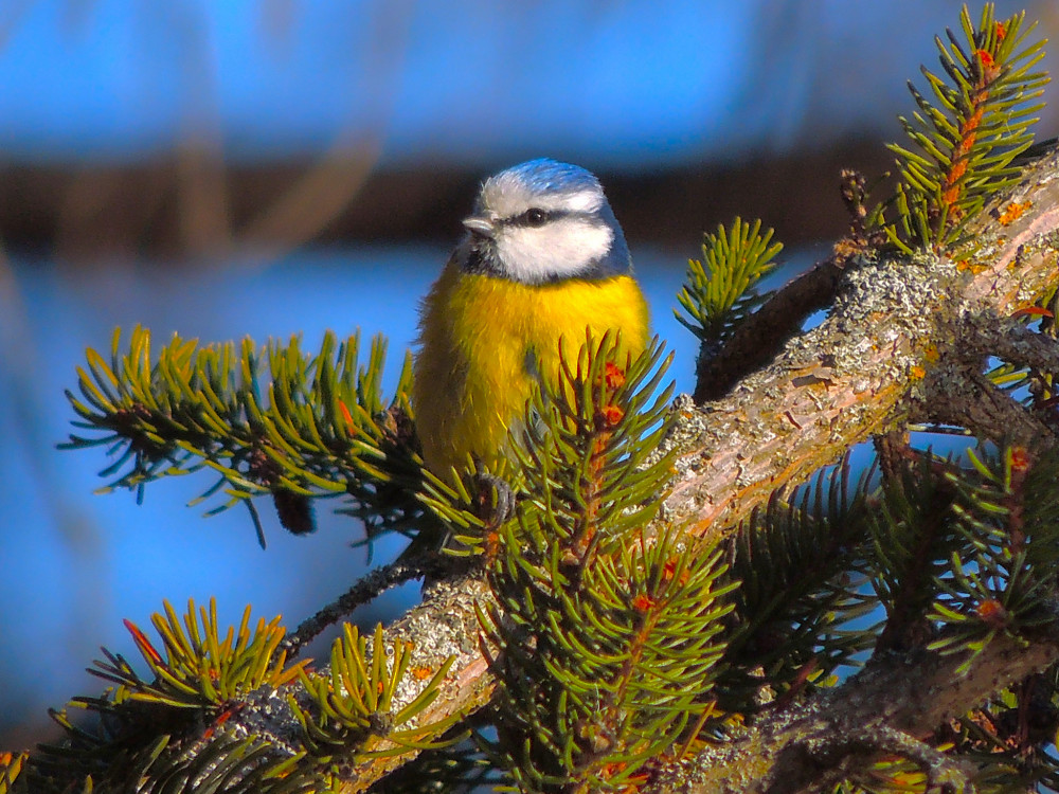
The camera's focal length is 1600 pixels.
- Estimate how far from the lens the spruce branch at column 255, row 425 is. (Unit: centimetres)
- 34.7 cm
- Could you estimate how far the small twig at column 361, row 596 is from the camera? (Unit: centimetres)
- 32.9 cm
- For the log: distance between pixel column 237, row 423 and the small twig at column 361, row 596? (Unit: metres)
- 0.049 m
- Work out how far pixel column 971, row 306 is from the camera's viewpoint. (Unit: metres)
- 0.314 m
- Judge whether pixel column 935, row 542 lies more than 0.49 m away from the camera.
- no
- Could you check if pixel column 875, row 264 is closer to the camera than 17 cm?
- no
